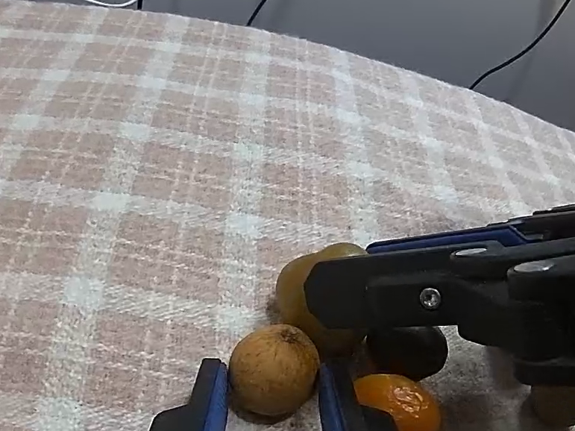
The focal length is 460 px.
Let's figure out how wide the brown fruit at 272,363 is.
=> Approx. 0.9 inches.
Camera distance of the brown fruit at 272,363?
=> Approx. 4.5 inches.
